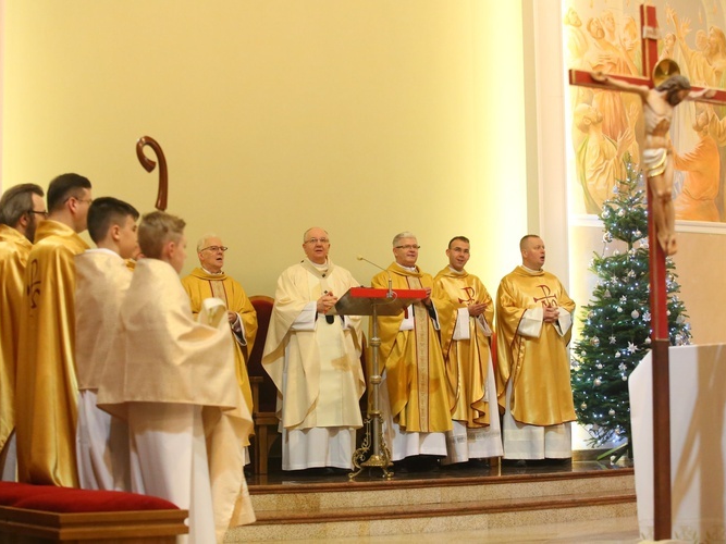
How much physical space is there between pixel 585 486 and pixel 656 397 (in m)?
5.31

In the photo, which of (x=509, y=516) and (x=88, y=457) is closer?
(x=88, y=457)

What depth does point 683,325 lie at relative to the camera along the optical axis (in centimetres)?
1083

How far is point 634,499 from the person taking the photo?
338 inches

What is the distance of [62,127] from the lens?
10216 mm

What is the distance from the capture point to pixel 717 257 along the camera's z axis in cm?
1281

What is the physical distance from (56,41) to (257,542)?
17.9 ft

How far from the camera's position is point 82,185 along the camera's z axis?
16.9 ft

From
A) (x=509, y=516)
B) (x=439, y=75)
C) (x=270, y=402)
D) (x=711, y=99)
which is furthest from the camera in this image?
(x=439, y=75)

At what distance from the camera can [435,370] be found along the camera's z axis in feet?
30.9

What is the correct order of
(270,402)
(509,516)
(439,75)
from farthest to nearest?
(439,75)
(270,402)
(509,516)

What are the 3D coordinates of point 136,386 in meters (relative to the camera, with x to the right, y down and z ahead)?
(-0.92, 0.47, 4.35)

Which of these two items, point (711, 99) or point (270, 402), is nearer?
point (711, 99)

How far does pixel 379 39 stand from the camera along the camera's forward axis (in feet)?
38.0

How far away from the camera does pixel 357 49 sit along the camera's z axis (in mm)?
11469

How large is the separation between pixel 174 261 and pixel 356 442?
5847mm

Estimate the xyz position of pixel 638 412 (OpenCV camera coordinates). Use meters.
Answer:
(1.17, 0.60, 4.50)

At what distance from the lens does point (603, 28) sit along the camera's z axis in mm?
12347

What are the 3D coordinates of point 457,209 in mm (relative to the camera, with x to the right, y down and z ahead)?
(1038, -686, 11675)

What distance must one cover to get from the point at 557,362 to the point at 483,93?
359 centimetres

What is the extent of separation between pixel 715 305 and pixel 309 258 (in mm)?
5641

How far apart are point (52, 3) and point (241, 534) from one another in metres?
5.69
